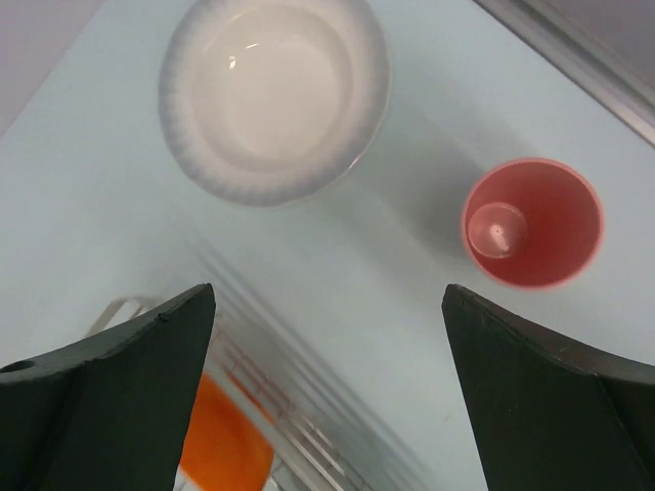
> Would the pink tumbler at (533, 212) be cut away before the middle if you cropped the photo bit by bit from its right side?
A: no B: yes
B
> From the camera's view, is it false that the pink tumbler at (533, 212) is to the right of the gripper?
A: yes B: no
B
